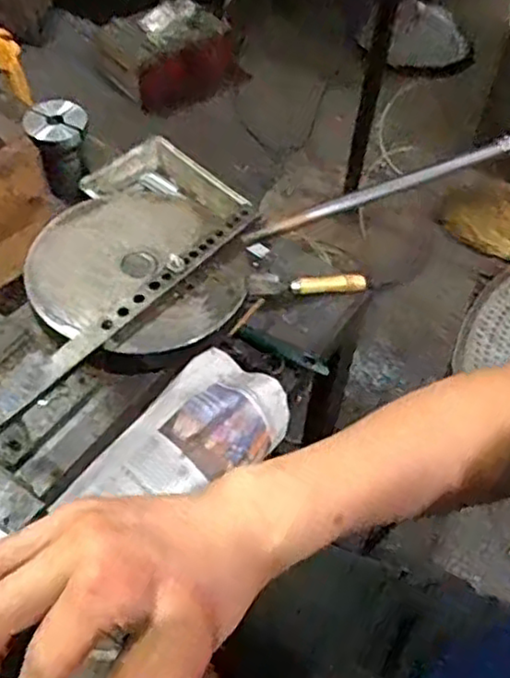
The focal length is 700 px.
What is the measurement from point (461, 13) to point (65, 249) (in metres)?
2.302

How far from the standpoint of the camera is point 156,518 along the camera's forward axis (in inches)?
11.50

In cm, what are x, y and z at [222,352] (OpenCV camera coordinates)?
(-3.2, 1.4, 71.3)

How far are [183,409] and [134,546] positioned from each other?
0.387m

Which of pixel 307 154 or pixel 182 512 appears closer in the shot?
pixel 182 512

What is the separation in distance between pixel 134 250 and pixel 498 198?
1561mm

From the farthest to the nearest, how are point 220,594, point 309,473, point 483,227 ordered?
point 483,227 → point 309,473 → point 220,594

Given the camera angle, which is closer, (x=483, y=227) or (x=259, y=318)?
(x=259, y=318)

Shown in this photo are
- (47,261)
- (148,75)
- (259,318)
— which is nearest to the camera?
(47,261)

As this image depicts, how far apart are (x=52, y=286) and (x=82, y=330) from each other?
6.2 cm

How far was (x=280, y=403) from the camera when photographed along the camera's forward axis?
70.8 cm

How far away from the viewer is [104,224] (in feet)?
2.136

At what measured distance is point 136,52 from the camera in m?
2.136

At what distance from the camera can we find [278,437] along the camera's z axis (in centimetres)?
70.9

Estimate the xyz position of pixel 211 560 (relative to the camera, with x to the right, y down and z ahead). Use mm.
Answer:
(-17, 89, 283)

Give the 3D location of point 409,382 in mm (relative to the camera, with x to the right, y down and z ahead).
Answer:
(356, 101, 1600)

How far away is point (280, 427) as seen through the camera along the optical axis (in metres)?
0.711

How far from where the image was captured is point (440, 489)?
1.177ft

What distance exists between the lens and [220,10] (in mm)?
2498

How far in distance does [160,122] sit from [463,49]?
118.0 centimetres

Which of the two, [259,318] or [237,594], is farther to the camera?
[259,318]

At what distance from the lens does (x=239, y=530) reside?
30.0cm

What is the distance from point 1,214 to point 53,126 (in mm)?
157
